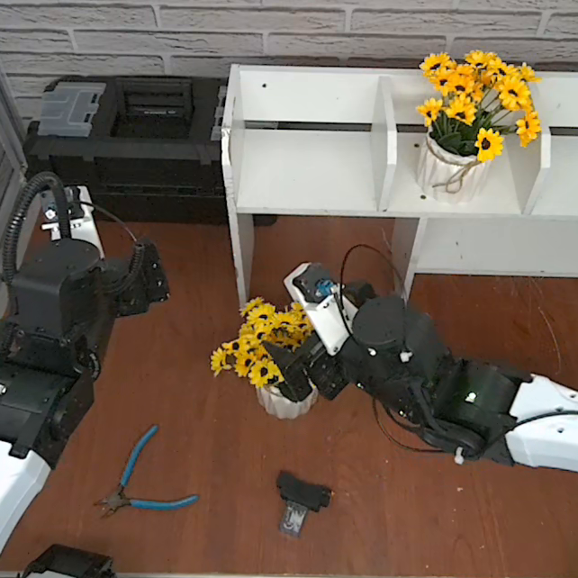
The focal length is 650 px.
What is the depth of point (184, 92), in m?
1.031
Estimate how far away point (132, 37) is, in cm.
108.9
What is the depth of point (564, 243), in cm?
96.8
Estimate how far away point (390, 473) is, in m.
0.874
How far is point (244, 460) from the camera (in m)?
0.878
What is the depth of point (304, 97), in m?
0.866
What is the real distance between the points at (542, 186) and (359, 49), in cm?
44.1
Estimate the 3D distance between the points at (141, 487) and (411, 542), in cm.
35.6
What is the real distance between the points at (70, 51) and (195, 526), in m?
0.781
